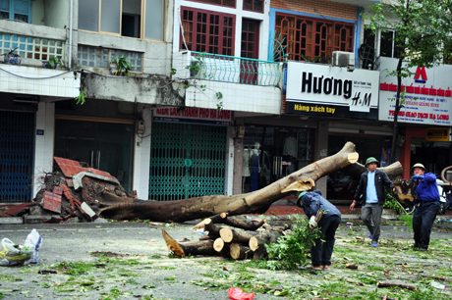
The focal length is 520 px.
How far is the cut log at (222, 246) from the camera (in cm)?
837.1
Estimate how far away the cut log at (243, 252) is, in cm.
838.3
